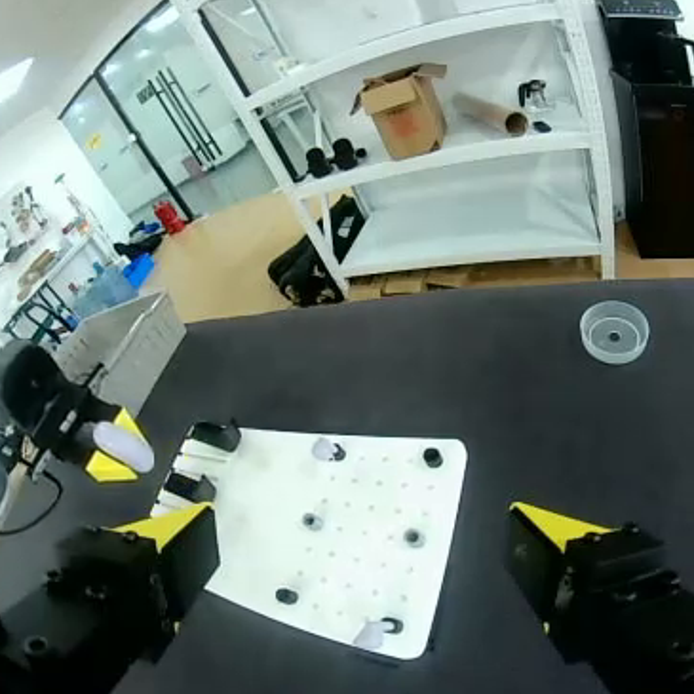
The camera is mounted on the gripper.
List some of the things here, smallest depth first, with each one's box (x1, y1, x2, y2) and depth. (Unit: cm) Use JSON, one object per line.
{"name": "white perforated board", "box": [175, 430, 468, 660], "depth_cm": 27.0}
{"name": "clear round container", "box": [580, 300, 650, 365], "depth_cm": 29.7}
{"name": "gray plastic crate", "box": [55, 293, 186, 414], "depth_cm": 49.0}
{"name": "cardboard box", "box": [352, 63, 447, 160], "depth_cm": 102.0}
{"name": "brown cardboard tube", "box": [453, 93, 529, 137], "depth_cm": 105.5}
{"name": "white metal shelf", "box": [295, 127, 593, 198], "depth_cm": 109.4}
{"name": "cardboard box", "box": [468, 259, 599, 287], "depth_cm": 144.2}
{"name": "white metal shelf", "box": [342, 190, 603, 280], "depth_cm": 165.4}
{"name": "cardboard box", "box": [382, 270, 426, 297], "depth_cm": 167.8}
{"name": "cardboard box", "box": [348, 276, 384, 300], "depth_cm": 174.3}
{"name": "black backpack", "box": [268, 196, 365, 306], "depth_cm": 180.4}

